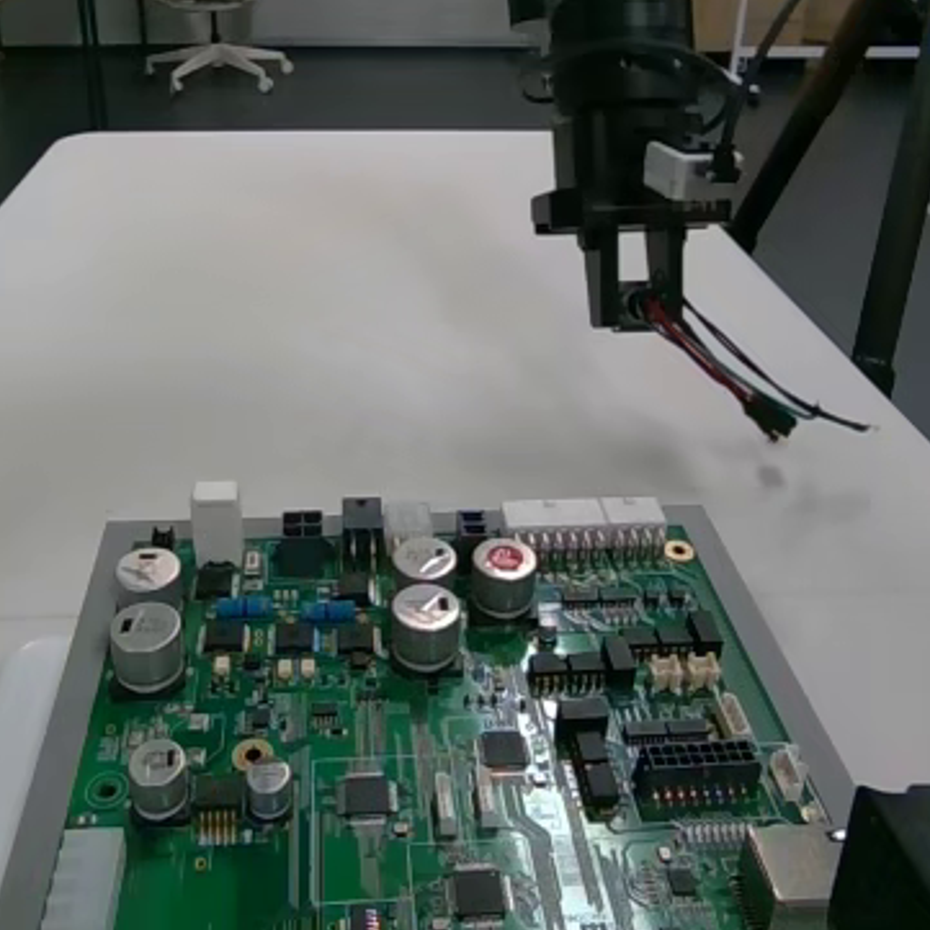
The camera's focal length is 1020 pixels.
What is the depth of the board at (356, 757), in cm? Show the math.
Physical size ≈ 17.0 cm
Endpoints: (76, 775), (785, 730)
Size in the image = sqrt((785 - 76)^2 + (775 - 730)^2) = 710 px
Depth = focal length * physical size / size in the image = 1020 * 17.0 / 710 = 24.4 cm
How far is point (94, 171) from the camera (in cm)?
113.3
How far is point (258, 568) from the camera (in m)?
0.29
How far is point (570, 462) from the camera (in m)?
0.62
